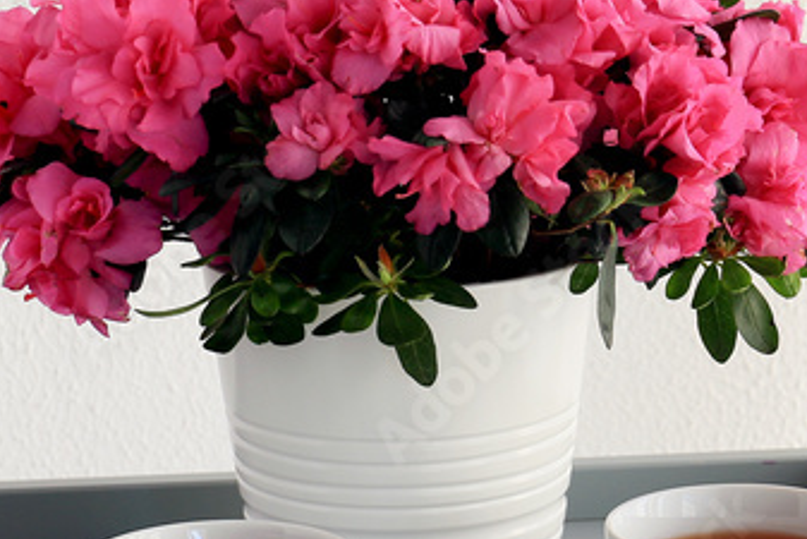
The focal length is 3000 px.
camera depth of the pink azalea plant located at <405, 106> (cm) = 103
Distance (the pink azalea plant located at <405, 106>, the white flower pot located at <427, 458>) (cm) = 14
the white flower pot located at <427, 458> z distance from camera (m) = 1.09
